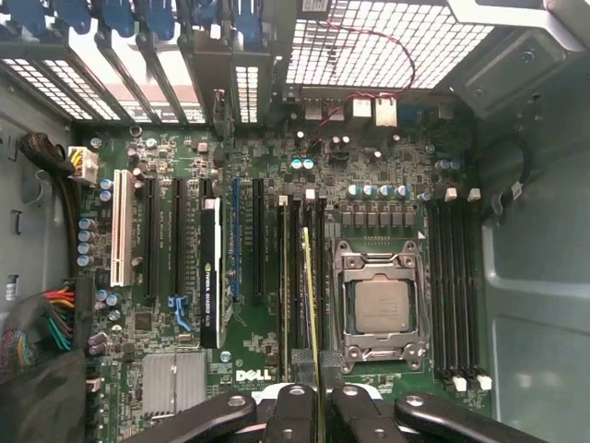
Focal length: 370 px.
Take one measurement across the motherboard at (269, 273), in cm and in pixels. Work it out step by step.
Real span ≈ 30.6 cm
Endpoints: (96, 286), (480, 259)
Span in the image = √((480 − 96)² + (286 − 259)²) = 385 px
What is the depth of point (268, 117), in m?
0.28
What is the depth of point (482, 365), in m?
0.29
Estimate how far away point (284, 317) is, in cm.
28.0
